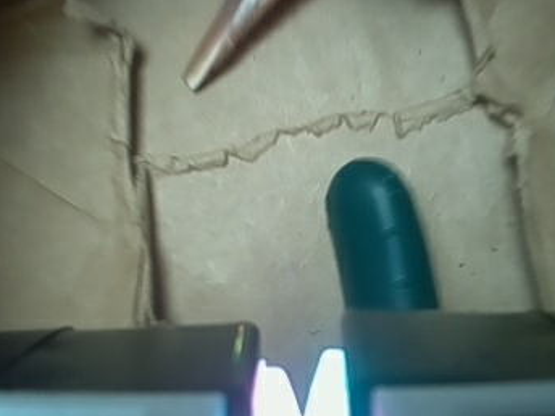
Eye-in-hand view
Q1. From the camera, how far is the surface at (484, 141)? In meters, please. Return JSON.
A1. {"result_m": 0.144}

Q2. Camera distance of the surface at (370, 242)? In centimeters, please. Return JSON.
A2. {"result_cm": 13.4}

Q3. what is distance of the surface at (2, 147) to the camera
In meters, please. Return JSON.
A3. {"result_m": 0.159}

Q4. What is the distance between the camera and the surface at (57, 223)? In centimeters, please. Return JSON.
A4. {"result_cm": 15.6}

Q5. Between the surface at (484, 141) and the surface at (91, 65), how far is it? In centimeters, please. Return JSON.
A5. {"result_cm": 11.5}

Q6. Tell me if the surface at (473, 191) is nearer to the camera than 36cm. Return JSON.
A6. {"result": true}

